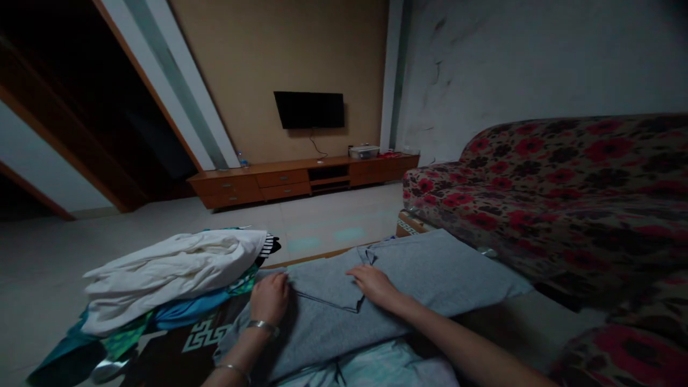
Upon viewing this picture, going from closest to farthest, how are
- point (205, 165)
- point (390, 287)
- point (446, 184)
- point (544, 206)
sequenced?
point (390, 287) → point (544, 206) → point (446, 184) → point (205, 165)

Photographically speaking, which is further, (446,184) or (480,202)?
(446,184)

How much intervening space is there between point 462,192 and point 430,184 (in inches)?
7.83

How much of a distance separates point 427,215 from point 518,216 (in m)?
0.512

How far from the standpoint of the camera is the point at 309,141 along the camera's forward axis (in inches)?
80.61

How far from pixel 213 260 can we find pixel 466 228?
1185 mm

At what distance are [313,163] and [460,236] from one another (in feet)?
5.587

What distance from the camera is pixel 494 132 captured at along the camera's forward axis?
123.8 cm

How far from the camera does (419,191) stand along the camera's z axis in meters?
1.259

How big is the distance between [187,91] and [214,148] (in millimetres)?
572

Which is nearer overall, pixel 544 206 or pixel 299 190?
pixel 544 206

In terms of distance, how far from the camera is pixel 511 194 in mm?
1034

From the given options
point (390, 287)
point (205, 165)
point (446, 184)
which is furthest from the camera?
point (205, 165)

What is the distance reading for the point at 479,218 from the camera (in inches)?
35.57

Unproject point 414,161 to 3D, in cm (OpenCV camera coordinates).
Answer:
(96.3, -71.4, 239.5)

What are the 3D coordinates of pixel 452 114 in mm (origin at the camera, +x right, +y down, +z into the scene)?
(1102, -1171, 1739)

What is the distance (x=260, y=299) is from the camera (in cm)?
34.3

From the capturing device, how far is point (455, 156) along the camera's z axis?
1.883m

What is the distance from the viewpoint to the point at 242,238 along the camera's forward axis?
53.5cm

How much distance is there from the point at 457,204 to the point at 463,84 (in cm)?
155.5

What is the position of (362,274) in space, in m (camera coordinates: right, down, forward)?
(0.036, 0.225, 0.377)

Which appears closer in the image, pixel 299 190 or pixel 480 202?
pixel 480 202

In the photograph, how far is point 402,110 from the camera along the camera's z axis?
2167 millimetres
